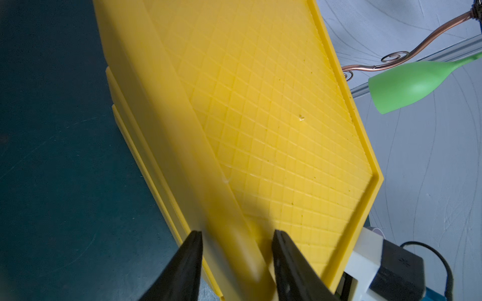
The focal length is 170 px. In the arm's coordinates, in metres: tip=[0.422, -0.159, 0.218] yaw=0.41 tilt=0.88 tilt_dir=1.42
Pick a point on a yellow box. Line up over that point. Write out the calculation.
Yellow box: pixel (236, 115)
Where the gripper would land: (239, 241)
Error right in the image ≈ -0.012 m
Error up in the image ≈ 0.063 m
Image right, in the arm's axes = (cos(yaw), sin(yaw)) = (cos(0.41), sin(0.41)) = (0.917, 0.399)
Image up, in the arm's axes = (-sin(yaw), cos(yaw)) = (-0.399, 0.917)
Move = error right × image right + error up × image up = -0.012 × (0.917, 0.399) + 0.063 × (-0.399, 0.917) = (-0.036, 0.053) m
New position = tip + move = (0.422, -0.159) + (-0.036, 0.053) = (0.386, -0.106) m
Distance to move = √((-0.036)² + 0.053²) = 0.064 m
Already lined up (within 0.02 m)? 0.064 ≥ 0.02, so no
